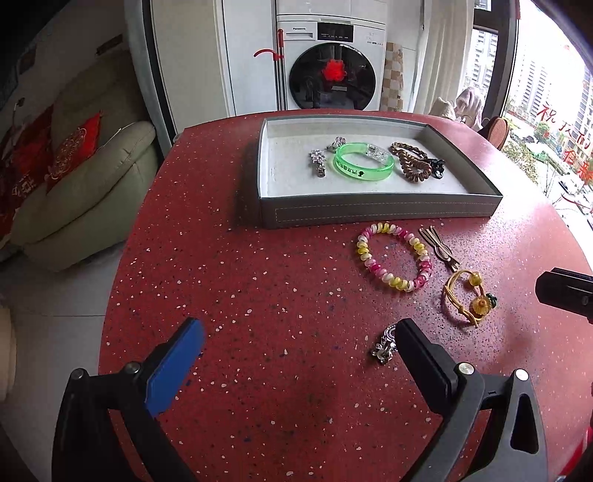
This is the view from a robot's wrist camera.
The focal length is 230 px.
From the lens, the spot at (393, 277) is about 16.4 cm away.
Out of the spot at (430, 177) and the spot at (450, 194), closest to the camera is the spot at (450, 194).
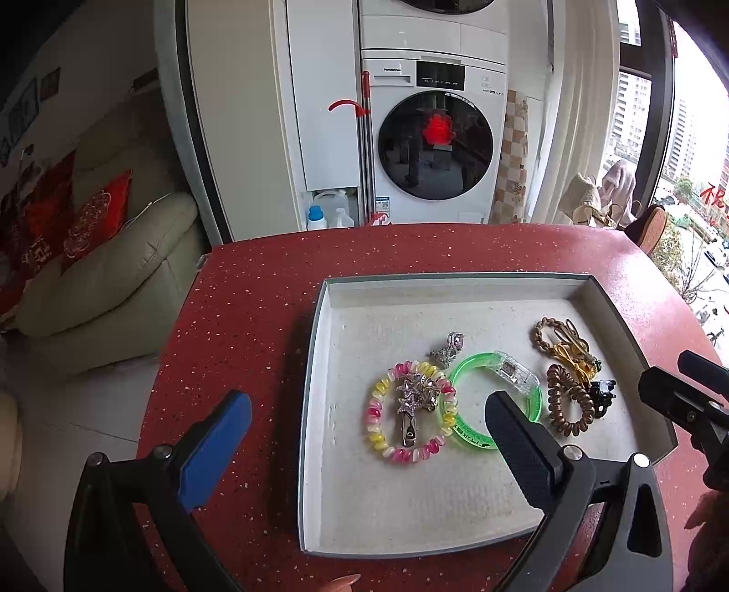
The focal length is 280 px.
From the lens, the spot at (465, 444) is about 16.8 cm away.
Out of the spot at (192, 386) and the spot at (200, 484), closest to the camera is the spot at (200, 484).
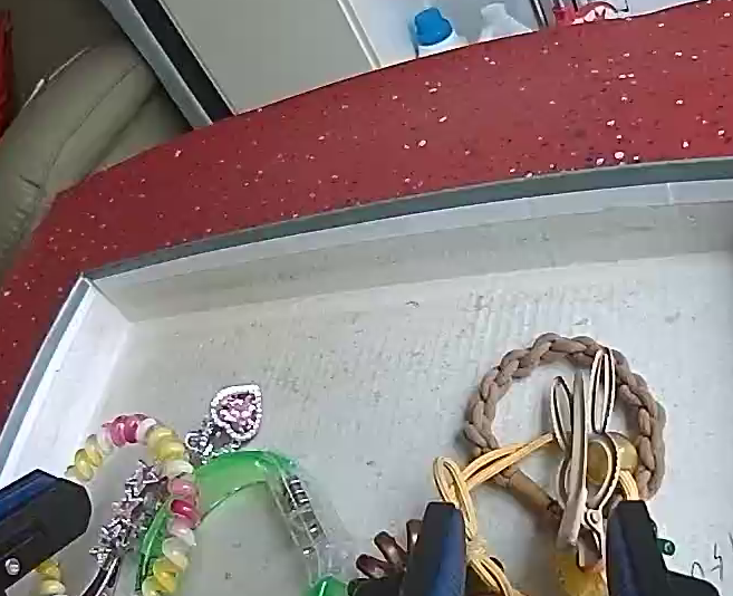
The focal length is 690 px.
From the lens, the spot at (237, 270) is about 25.7 cm away.
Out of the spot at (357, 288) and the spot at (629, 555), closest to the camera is the spot at (629, 555).
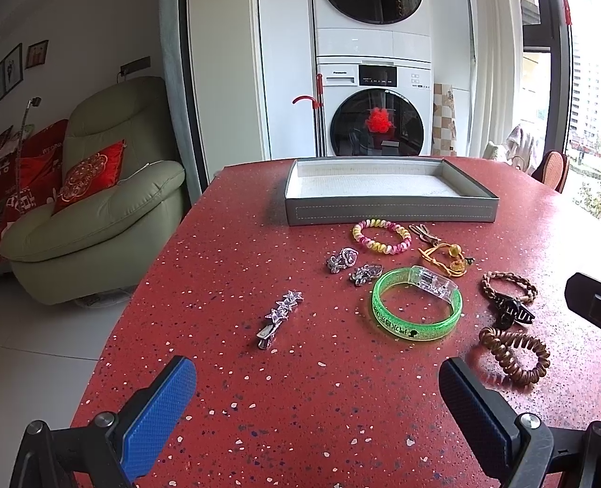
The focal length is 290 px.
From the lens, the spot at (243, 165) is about 67.0 cm away.
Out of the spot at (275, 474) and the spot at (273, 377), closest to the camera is the spot at (275, 474).
